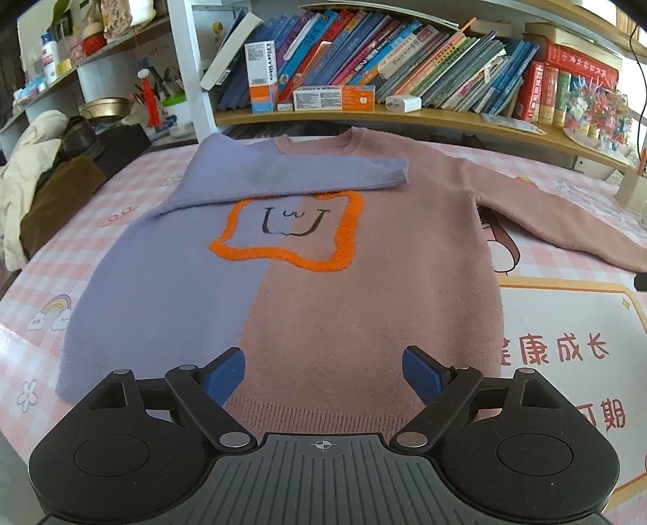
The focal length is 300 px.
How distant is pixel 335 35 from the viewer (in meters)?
0.425

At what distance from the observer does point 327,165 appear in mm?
375

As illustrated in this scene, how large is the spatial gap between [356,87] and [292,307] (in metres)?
0.452

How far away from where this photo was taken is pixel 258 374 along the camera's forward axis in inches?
6.95

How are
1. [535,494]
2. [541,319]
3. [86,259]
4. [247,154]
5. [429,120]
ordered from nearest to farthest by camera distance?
1. [535,494]
2. [541,319]
3. [86,259]
4. [247,154]
5. [429,120]

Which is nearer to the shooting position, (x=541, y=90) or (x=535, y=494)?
(x=535, y=494)

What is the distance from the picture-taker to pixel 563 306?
0.208m

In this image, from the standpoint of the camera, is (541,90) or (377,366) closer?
(377,366)

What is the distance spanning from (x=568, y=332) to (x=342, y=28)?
0.579 metres

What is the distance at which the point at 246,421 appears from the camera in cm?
15.8

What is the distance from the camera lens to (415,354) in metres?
0.121

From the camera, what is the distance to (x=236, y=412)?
0.161 m

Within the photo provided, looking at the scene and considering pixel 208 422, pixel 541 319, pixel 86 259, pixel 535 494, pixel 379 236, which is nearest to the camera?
pixel 535 494

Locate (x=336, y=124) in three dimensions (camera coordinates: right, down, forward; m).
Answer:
(0.026, -0.354, 0.633)

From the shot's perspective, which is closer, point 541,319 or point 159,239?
point 541,319

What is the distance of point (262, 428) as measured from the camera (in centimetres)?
15.5

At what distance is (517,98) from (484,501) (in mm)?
670

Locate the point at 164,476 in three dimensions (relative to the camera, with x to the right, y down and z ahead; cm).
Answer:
(-3.2, 3.9, 4.4)

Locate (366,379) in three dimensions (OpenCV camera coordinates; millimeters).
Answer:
(25, 59, 171)

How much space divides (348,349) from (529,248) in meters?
0.226

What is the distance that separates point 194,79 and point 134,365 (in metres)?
0.514

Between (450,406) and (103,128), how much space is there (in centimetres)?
88.7

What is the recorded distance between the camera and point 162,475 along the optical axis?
1.74 inches
